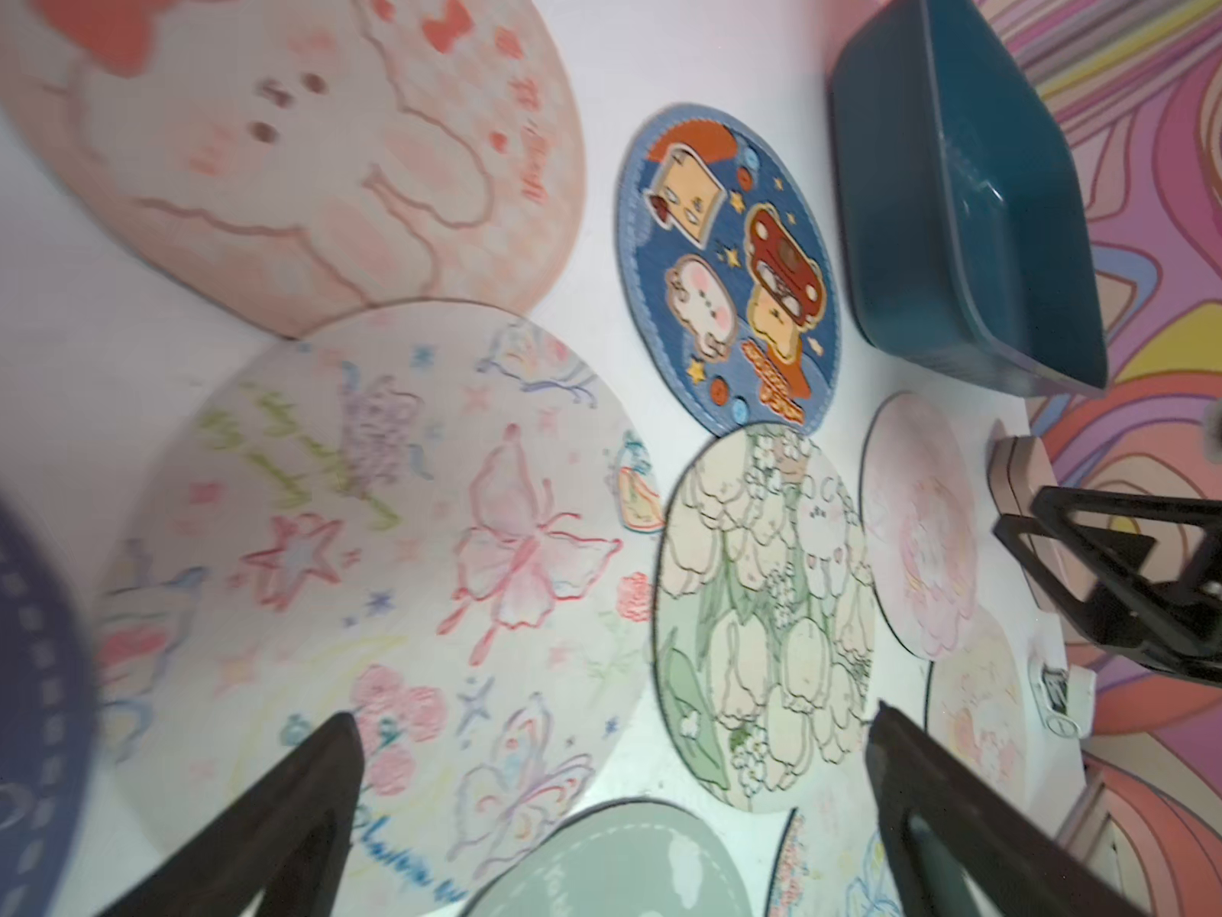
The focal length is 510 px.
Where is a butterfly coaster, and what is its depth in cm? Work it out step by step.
Pixel: (388, 555)
Endpoints: (141, 506), (639, 694)
Size in pixels = √((639 - 141)² + (694 - 506)²) = 532 px
Physical size ≈ 17.2 cm
Distance = focal length · physical size / size in pixels = 510 · 17.2 / 532 = 16.5 cm
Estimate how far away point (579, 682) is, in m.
0.194
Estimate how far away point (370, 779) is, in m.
0.150
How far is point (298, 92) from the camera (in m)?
0.161
